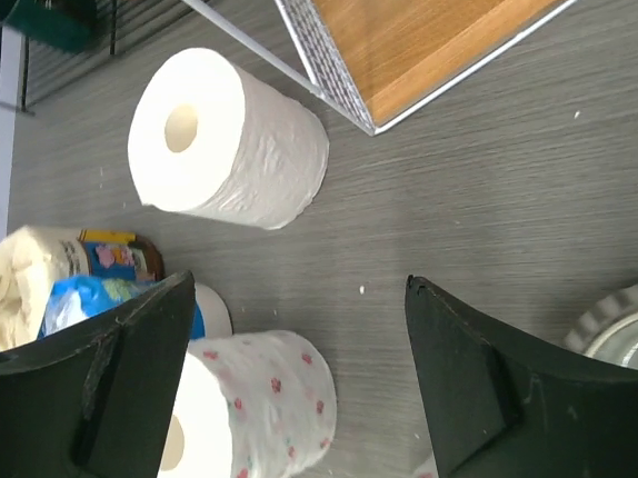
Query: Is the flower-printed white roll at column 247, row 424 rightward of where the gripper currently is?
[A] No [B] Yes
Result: A
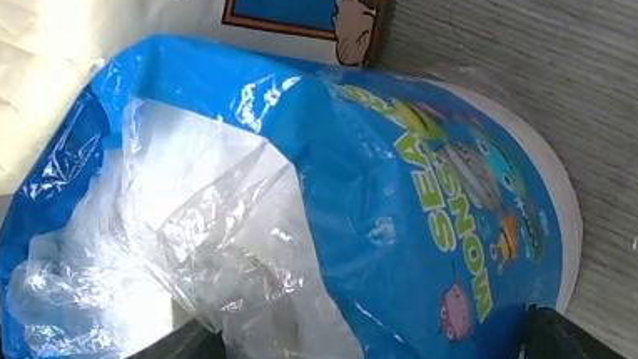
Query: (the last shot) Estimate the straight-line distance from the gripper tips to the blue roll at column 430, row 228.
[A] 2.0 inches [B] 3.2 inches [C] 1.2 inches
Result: A
